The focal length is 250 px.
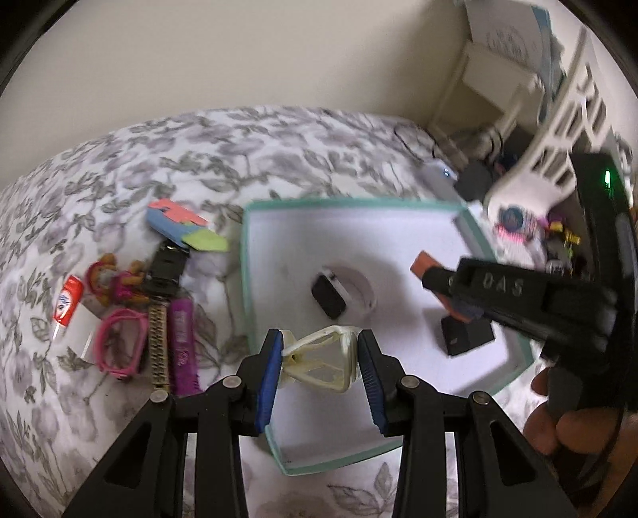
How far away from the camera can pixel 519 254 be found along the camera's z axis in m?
0.350

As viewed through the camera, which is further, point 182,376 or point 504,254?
point 504,254

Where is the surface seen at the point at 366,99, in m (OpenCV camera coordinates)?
(0.111, -0.403, 0.455)

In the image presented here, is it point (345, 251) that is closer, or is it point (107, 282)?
point (107, 282)

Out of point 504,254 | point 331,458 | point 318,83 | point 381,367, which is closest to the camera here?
point 381,367

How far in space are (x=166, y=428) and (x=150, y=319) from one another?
5.71 inches

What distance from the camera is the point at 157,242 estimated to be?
0.218m

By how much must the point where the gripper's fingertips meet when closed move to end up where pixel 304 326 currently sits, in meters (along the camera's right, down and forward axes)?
(-0.011, 0.009, 0.073)

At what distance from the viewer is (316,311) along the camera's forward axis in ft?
0.695

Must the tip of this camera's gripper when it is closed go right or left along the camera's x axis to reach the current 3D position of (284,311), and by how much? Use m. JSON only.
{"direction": "left", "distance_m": 0.028}

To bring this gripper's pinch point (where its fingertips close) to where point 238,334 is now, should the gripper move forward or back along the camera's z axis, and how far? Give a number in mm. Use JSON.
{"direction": "forward", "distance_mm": 62}

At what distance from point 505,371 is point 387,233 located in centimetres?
22.6

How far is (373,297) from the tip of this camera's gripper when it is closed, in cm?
9.3

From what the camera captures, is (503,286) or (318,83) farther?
(318,83)

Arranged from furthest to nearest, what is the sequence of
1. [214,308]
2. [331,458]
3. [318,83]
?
[318,83] > [214,308] > [331,458]

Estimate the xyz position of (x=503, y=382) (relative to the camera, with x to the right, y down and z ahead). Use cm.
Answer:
(20.9, 12.3, 19.8)

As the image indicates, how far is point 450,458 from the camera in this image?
158 millimetres

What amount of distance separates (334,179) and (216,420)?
30.6cm

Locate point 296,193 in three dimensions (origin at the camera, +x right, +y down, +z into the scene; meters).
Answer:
(-0.025, -0.096, 0.281)

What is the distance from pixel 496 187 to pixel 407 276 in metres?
0.287

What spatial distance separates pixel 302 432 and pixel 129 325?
0.177m

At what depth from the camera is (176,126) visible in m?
0.328

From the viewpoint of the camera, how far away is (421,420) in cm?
5.7

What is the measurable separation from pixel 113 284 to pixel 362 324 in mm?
224

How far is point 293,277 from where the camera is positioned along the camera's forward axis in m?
0.225

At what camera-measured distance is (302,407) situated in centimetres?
17.1

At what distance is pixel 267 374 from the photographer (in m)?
0.084
